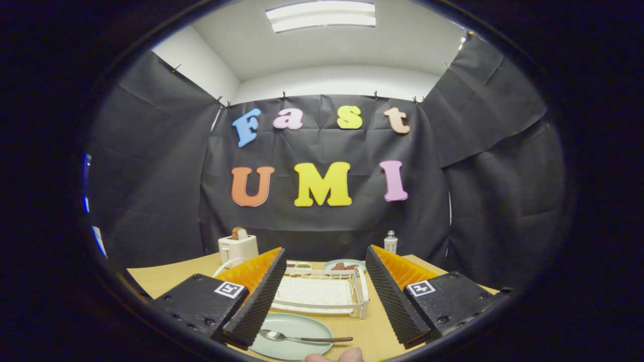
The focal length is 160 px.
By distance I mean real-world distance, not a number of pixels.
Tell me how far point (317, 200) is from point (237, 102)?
1.480 meters

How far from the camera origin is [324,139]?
107.1 cm

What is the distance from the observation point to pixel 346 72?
140.7 centimetres

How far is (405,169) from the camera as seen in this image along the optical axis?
1001 millimetres

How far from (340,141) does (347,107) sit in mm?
364

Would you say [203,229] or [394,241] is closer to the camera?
[394,241]

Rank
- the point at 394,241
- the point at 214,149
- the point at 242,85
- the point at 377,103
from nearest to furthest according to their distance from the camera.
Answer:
the point at 394,241 < the point at 214,149 < the point at 377,103 < the point at 242,85

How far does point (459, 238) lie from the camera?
737 mm

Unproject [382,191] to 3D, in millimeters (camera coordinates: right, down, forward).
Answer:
(353, 53, 981)

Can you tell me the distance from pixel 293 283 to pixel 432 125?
4.749 feet

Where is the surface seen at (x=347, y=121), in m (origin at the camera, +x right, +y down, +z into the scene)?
(0.153, -0.533, 1.108)

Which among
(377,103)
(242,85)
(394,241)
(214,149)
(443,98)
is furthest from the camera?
(242,85)

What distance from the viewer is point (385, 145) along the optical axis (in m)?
1.052

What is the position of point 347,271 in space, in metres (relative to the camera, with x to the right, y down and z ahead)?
(0.078, 0.373, 0.521)

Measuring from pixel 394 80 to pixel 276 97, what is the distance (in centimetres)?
130.9

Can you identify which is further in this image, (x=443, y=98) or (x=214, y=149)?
(x=214, y=149)

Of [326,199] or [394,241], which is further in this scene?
[326,199]

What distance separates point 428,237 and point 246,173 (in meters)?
1.337

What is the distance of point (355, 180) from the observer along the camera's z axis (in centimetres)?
101.1

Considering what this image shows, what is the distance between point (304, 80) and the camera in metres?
1.400

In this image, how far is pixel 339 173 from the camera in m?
1.020

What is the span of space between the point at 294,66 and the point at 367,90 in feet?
3.421

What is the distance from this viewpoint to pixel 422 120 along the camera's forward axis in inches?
41.46
